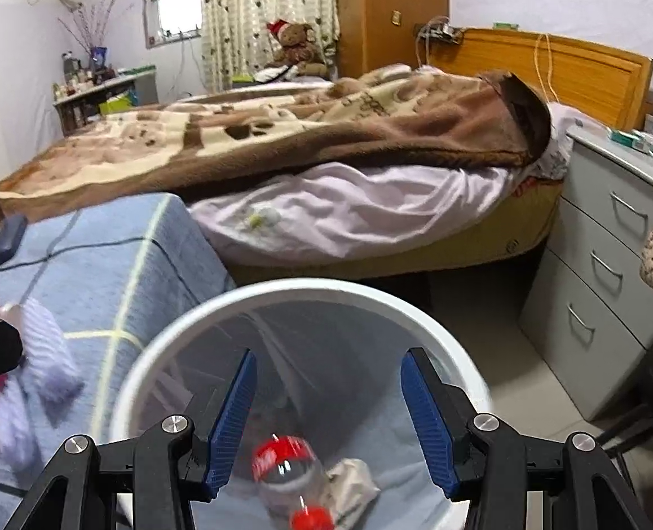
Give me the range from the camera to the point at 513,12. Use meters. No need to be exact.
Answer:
1.10 m
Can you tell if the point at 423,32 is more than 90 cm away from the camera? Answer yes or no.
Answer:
Yes
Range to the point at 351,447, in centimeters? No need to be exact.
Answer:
30 cm
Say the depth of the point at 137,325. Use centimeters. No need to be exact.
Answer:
28 cm
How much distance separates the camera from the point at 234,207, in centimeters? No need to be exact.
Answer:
58 cm
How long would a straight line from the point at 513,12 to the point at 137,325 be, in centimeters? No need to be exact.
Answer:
178 cm
